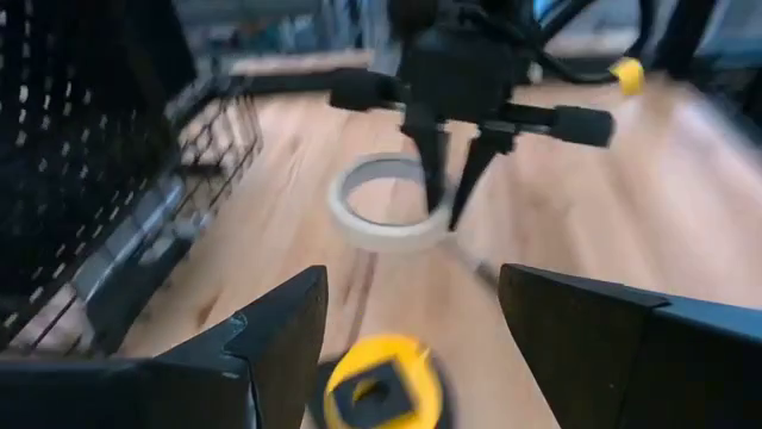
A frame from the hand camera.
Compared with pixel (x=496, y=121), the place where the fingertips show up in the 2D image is lower.
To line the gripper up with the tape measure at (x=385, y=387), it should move 10 millimeters to the left and 96 millimeters down.
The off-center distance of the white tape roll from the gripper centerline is 16 millimeters to the left.
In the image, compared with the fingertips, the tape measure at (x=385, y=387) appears lower.
